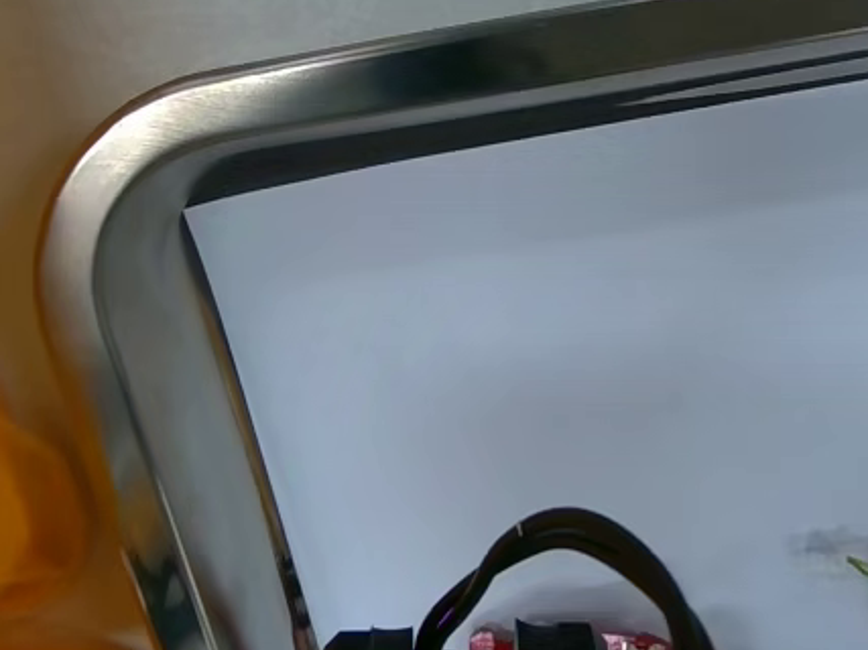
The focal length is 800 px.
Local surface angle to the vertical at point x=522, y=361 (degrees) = 89 degrees
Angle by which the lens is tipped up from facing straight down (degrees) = 20 degrees
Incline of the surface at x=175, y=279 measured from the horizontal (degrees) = 69 degrees
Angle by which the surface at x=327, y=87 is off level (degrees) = 0 degrees
